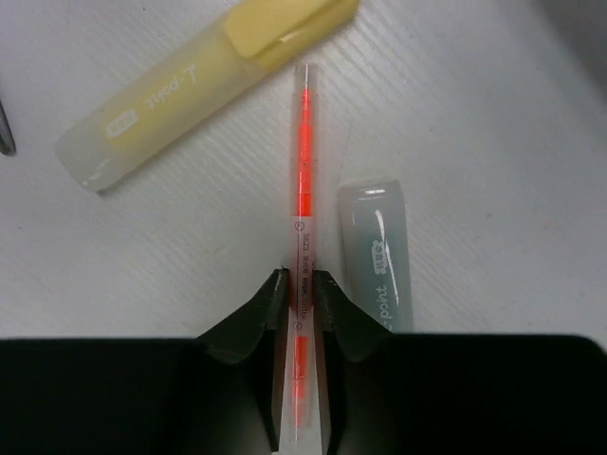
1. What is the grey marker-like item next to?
It is next to the thin orange-red stick, on its right.
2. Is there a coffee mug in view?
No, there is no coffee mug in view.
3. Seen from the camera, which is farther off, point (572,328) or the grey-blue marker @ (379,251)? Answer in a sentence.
In this photo, of point (572,328) and the grey-blue marker @ (379,251), the more distant one is point (572,328).
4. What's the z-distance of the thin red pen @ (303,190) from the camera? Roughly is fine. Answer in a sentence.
In camera coordinates, the thin red pen @ (303,190) has a depth of 14 centimetres.
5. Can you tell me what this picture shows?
A black gripper is positioned around a thin orange-red stick-like item on a pale surface, with a yellow marker-like item and a grey one nearby.
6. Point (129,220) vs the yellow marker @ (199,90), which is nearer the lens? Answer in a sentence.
From the camera's viewpoint, the closer of point (129,220) and the yellow marker @ (199,90) is the yellow marker @ (199,90).
